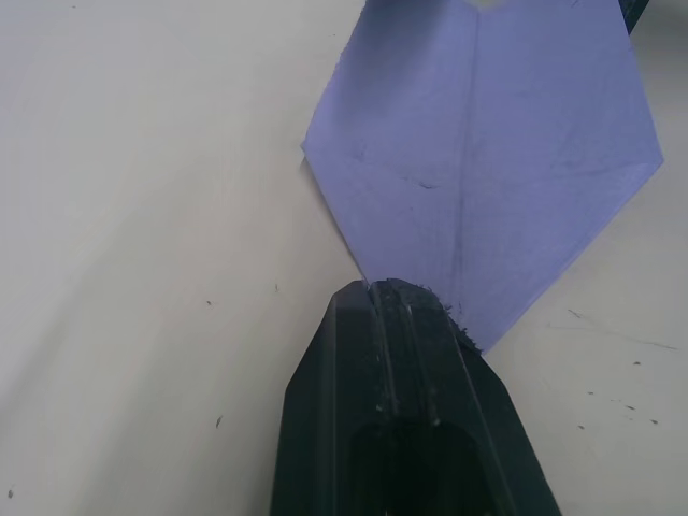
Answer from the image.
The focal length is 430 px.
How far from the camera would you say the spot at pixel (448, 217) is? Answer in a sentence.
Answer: As far as I can tell, the spot at pixel (448, 217) is 10.3 cm from the camera.
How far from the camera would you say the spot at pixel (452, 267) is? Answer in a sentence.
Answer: As far as I can tell, the spot at pixel (452, 267) is 9.6 cm from the camera.
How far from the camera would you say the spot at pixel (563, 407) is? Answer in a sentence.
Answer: As far as I can tell, the spot at pixel (563, 407) is 9.0 cm from the camera.
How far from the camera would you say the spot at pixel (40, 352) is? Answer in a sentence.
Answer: As far as I can tell, the spot at pixel (40, 352) is 10.7 cm from the camera.
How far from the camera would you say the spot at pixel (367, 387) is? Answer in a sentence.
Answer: As far as I can tell, the spot at pixel (367, 387) is 6.0 cm from the camera.
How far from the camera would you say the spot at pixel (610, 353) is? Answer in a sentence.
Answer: As far as I can tell, the spot at pixel (610, 353) is 9.5 cm from the camera.
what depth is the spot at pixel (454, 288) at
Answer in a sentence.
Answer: The distance from the camera to the spot at pixel (454, 288) is 9.4 cm.
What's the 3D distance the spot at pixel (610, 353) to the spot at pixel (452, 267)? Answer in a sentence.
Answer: The Euclidean distance from the spot at pixel (610, 353) to the spot at pixel (452, 267) measures 4.1 cm.
